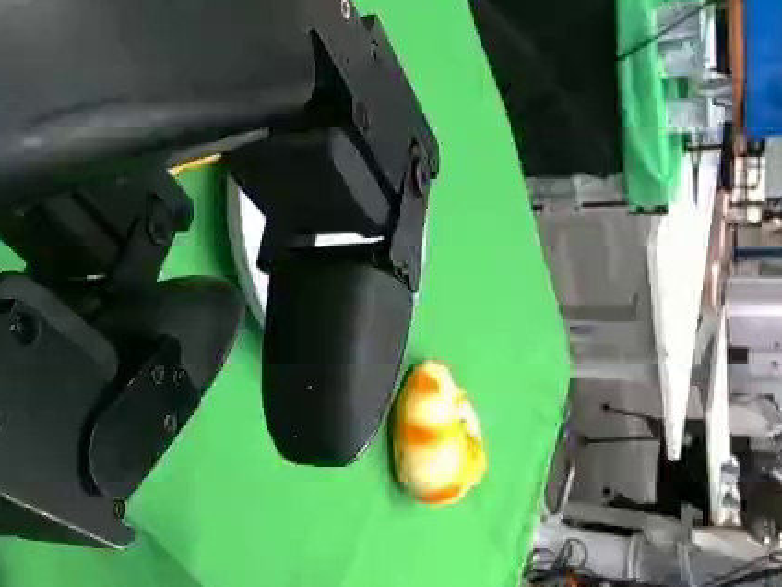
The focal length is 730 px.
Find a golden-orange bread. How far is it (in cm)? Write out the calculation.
Position in the image: (439, 460)
Edge pixels: (439, 364), (439, 503)
Size in pixels = 503 - 364 = 139 px
Actual size ~ 10.0 cm
Depth = focal length * actual size / size in pixels = 730 * 10.0 / 139 = 52.5 cm
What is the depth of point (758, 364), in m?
4.500
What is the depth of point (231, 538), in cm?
37.4
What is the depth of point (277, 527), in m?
0.407
